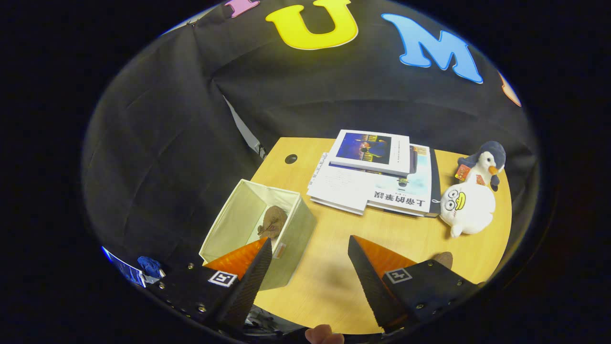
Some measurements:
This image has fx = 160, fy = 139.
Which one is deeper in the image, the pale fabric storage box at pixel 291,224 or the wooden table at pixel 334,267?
the wooden table
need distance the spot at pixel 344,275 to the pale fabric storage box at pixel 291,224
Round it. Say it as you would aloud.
twenty-two centimetres
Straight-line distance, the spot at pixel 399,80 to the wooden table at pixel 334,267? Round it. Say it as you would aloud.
seventy centimetres
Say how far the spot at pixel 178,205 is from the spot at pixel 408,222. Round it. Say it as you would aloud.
one hundred four centimetres
